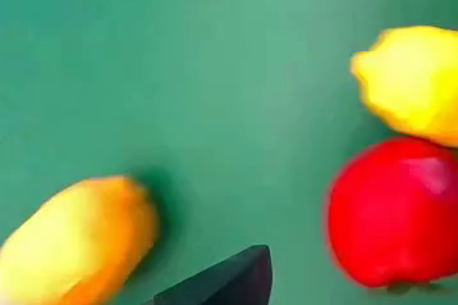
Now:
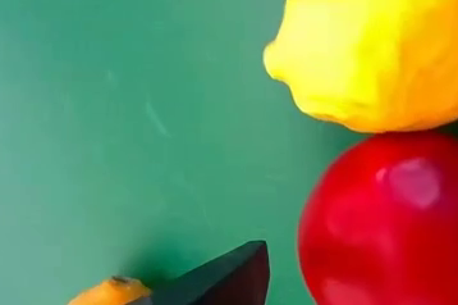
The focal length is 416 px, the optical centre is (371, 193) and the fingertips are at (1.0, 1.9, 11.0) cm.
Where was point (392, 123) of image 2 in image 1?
[429, 132]
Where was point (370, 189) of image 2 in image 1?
[402, 169]
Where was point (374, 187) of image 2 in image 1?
[405, 170]
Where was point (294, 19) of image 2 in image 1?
[391, 46]
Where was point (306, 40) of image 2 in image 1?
[397, 60]
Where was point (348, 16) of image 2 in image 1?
[434, 58]
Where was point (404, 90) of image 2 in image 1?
[451, 115]
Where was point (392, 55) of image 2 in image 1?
[455, 92]
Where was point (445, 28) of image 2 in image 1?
out of view
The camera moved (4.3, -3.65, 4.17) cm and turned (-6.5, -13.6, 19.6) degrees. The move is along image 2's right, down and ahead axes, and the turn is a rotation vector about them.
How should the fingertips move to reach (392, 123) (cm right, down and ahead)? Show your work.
Match in image 1: (429, 132)
Lens distortion: small
With the camera's turn undone = (429, 132) rotated by (6.5, 13.6, -19.6) degrees = (501, 43)
Parallax in x = 501 - 392 = 109 px
Pixels from centre = 501 - 371 = 130 px
Depth = (focal length * move right - pixels from centre * move ahead) / parallax = (416 * 4.3 - 130 * 4.17) / 109 = (1788.8 - 542.1) / 109 = 1246.7 / 109 = 11.4 cm
Right of the camera = (x - centre x) * depth / focal length = (392 - 371) * 11.4 / 416 = 0.6 cm
Down from the camera = (y - centre y) * depth / focal length = (123 - 193) * 11.4 / 416 = -1.9 cm
From the fingertips = (right, down, depth) - fingertips = (0.6, -1.9, 11.4) - (1.0, 1.9, 11.0) = (-0.4, -3.8, 0.4) cm
Between the fingers? no
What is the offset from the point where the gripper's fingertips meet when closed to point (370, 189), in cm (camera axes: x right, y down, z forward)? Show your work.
Match in image 1: (402, 169)
Lens distortion: small
With the camera's turn undone = (402, 169) rotated by (6.5, 13.6, -19.6) degrees = (485, 93)
Parallax in x = 485 - 370 = 115 px
Pixels from centre = 485 - 371 = 114 px
Depth = (focal length * move right - pixels from centre * move ahead) / parallax = (416 * 4.3 - 114 * 4.17) / 115 = (1788.8 - 475.38) / 115 = 1313.42 / 115 = 11.4 cm
Right of the camera = (x - centre x) * depth / focal length = (370 - 371) * 11.4 / 416 = 0.0 cm
Down from the camera = (y - centre y) * depth / focal length = (189 - 193) * 11.4 / 416 = -0.1 cm
From the fingertips = (right, down, depth) - fingertips = (0.0, -0.1, 11.4) - (1.0, 1.9, 11.0) = (-1.0, -2.0, 0.4) cm
Between the fingers? maybe
